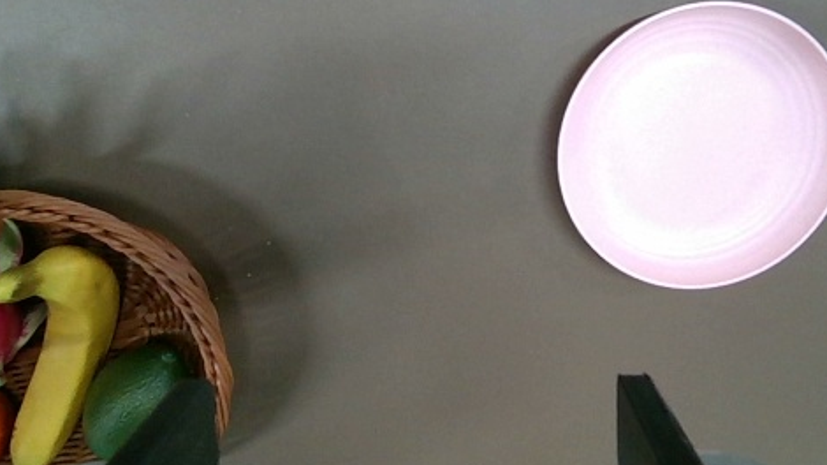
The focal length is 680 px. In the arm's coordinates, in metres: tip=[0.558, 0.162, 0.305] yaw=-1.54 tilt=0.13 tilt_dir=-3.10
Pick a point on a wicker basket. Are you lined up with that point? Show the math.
Wicker basket: at (150, 259)
Going straight down, the gripper lands at: (440, 119)
Error right in the image ≈ -0.175 m
Error up in the image ≈ -0.071 m
Image right, in the arm's axes = (cos(yaw), sin(yaw)) = (cos(-1.54), sin(-1.54)) = (0.031, -1.000)
Image up, in the arm's axes = (-sin(yaw), cos(yaw)) = (1.000, 0.031)
Move = error right × image right + error up × image up = -0.175 × (0.031, -1.000) + (-0.071) × (1.000, 0.031) = (-0.076, 0.173) m
Target = tip + move = (0.558, 0.162) + (-0.076, 0.173) = (0.482, 0.335) m
Distance to move = √((-0.076)² + 0.173²) = 0.189 m
Lined up (within 0.02 m)? 0.189 ≥ 0.02, so no
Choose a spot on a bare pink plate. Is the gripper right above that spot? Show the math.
Bare pink plate: at (706, 136)
Going straight down, the gripper lands at: (440, 119)
Error right in the image ≈ 0.182 m
Error up in the image ≈ -0.014 m
Image right, in the arm's axes = (cos(yaw), sin(yaw)) = (cos(-1.54), sin(-1.54)) = (0.031, -1.000)
Image up, in the arm's axes = (-sin(yaw), cos(yaw)) = (1.000, 0.031)
Move = error right × image right + error up × image up = 0.182 × (0.031, -1.000) + (-0.014) × (1.000, 0.031) = (-0.008, -0.182) m
Target = tip + move = (0.558, 0.162) + (-0.008, -0.182) = (0.550, -0.020) m
Distance to move = √((-0.008)² + (-0.182)²) = 0.182 m
Lined up (within 0.02 m)? 0.182 ≥ 0.02, so no
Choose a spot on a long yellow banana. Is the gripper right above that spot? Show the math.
Long yellow banana: at (76, 282)
Going straight down, the gripper lands at: (440, 119)
Error right in the image ≈ -0.219 m
Error up in the image ≈ -0.082 m
Image right, in the arm's axes = (cos(yaw), sin(yaw)) = (cos(-1.54), sin(-1.54)) = (0.031, -1.000)
Image up, in the arm's axes = (-sin(yaw), cos(yaw)) = (1.000, 0.031)
Move = error right × image right + error up × image up = -0.219 × (0.031, -1.000) + (-0.082) × (1.000, 0.031) = (-0.089, 0.216) m
Target = tip + move = (0.558, 0.162) + (-0.089, 0.216) = (0.469, 0.378) m
Distance to move = √((-0.089)² + 0.216²) = 0.234 m
Lined up (within 0.02 m)? 0.234 ≥ 0.02, so no
